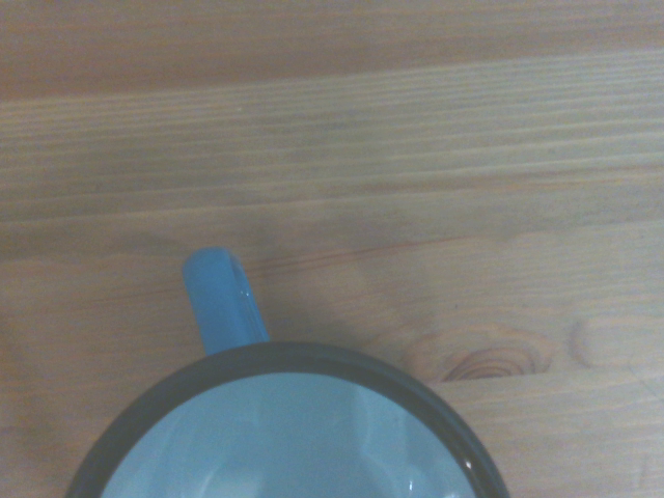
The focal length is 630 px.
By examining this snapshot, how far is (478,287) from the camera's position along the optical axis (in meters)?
0.204

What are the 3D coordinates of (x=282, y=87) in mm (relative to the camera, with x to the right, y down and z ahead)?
(-15, -56, 209)

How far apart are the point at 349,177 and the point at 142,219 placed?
6.8 centimetres

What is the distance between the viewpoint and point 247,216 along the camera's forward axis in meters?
0.204

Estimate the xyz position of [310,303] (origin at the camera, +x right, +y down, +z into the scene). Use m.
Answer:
(-0.006, 0.015, 0.202)

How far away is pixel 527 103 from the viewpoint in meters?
0.211

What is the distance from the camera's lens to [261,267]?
20.2 cm

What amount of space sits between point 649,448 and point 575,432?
0.081 feet

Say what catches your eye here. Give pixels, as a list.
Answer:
- handle (220, 301)

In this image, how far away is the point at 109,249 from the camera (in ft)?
0.660

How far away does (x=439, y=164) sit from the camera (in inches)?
8.18

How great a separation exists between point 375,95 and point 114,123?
0.086m

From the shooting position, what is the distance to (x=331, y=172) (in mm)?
206

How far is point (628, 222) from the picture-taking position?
0.683ft

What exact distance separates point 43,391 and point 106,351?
0.88 inches
